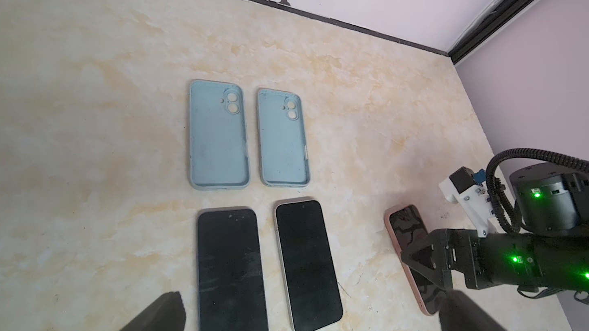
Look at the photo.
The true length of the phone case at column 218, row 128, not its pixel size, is 0.15 meters.
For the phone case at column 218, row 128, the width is 0.07 meters.
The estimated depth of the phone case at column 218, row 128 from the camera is 0.38 meters.
